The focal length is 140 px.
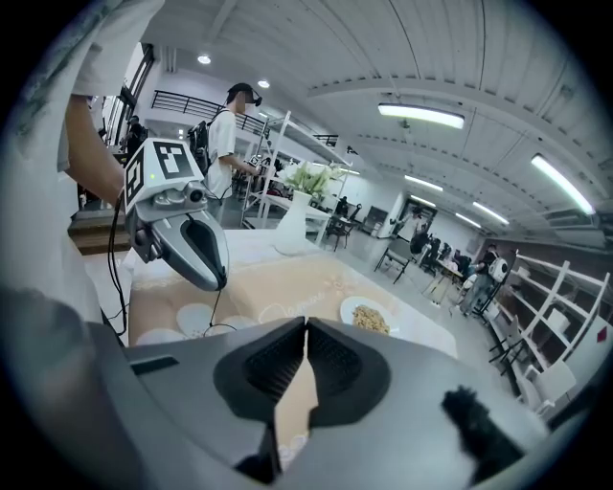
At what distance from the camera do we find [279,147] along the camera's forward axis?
183.0cm

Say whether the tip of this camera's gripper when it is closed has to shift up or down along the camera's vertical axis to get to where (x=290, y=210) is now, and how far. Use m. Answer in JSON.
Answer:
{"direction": "up", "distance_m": 0.170}

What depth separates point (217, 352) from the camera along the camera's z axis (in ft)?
0.16

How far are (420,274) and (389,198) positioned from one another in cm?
282.8

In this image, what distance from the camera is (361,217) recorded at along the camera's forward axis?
5.09 meters

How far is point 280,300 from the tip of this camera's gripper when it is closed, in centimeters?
19.6

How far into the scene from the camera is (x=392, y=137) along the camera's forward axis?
263.6cm

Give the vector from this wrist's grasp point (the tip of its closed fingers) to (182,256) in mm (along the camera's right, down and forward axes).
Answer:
(-117, -44, 6)

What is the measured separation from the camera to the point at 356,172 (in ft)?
15.70

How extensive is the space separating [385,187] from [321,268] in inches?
214.49

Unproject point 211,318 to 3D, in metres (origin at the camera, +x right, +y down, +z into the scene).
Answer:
(-0.160, 0.116, 0.192)

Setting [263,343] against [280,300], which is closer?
[263,343]

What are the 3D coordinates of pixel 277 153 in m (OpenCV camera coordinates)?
(-0.482, -1.370, 1.871)

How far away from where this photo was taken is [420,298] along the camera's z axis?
7.325ft

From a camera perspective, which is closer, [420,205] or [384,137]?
[384,137]

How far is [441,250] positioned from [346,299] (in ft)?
19.48

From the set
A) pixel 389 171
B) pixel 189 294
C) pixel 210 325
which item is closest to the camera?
pixel 210 325

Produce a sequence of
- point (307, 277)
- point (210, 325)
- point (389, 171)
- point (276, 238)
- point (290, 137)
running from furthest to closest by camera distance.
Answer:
1. point (389, 171)
2. point (290, 137)
3. point (276, 238)
4. point (307, 277)
5. point (210, 325)

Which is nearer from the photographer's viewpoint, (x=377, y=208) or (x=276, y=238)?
(x=276, y=238)

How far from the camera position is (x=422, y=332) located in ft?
0.98

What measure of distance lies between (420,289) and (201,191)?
3608 mm

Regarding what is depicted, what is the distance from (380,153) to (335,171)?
463.9cm

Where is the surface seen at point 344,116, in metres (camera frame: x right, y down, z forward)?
(0.769, -2.936, 2.530)

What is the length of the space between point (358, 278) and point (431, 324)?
0.938ft

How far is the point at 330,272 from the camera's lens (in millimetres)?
463

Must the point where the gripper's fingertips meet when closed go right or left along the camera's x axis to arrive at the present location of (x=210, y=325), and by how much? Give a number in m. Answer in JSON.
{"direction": "left", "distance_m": 0.148}

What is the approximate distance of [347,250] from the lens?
3282 millimetres
